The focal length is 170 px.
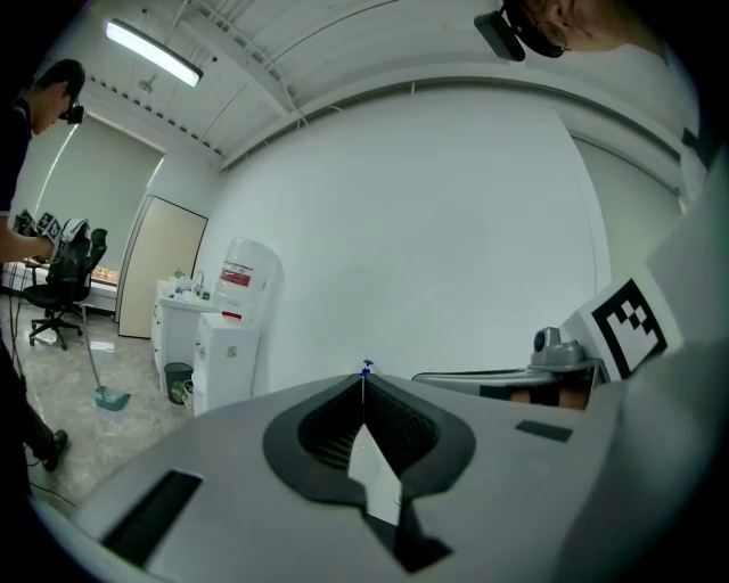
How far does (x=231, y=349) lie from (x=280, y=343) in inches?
10.75

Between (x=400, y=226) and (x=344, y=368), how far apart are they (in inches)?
25.43

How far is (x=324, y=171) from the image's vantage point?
1017 millimetres

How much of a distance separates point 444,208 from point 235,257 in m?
1.051

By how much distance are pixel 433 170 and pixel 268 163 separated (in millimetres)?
1794

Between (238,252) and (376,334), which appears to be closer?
(376,334)

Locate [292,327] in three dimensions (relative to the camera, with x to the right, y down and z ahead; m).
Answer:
(-0.365, 0.182, 0.831)

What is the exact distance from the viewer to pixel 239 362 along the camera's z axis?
80.0cm

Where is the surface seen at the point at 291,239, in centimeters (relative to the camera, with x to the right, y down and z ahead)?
(-44.3, -31.9, 98.0)

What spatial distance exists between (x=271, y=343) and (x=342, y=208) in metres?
0.834

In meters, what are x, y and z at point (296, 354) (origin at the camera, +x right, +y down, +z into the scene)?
(-0.328, 0.309, 0.785)

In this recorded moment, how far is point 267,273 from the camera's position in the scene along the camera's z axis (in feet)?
3.100

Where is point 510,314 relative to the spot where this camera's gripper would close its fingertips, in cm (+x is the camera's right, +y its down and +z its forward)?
(49.6, 2.6, 37.3)

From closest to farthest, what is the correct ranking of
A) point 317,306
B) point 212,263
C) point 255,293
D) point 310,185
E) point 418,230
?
1. point 418,230
2. point 317,306
3. point 255,293
4. point 310,185
5. point 212,263

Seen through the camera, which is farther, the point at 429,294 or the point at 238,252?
the point at 238,252

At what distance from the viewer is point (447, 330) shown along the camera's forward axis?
554 millimetres

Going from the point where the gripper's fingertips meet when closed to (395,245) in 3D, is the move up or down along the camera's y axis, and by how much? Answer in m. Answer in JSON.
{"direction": "up", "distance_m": 0.248}

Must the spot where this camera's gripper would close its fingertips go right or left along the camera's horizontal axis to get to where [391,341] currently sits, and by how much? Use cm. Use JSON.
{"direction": "right", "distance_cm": 9.4}

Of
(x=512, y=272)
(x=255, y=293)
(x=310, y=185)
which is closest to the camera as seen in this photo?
(x=512, y=272)

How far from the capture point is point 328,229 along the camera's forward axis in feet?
2.854

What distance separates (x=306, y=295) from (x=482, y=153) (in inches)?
44.96

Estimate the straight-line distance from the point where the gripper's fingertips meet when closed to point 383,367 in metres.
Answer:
0.553

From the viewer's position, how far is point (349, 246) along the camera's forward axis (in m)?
0.791

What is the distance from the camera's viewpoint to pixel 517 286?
49.0cm

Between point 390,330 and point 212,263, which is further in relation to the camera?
point 212,263

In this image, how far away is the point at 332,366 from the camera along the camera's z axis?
0.696 m

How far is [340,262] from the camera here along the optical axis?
31.11 inches
